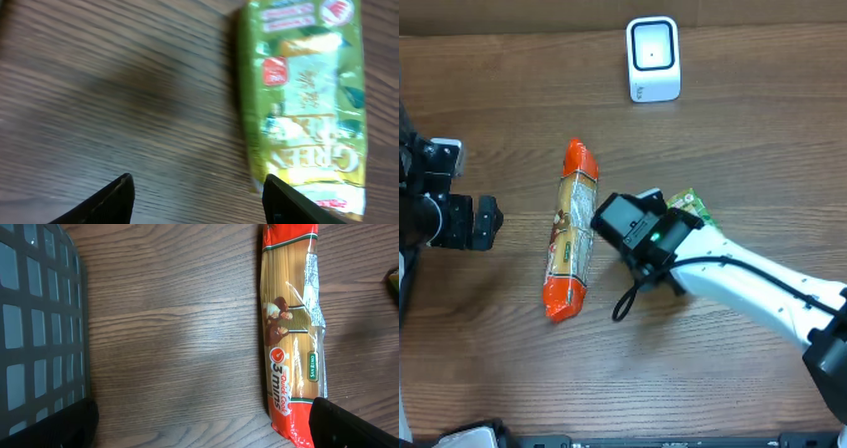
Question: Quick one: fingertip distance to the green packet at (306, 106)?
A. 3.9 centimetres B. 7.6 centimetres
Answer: B.

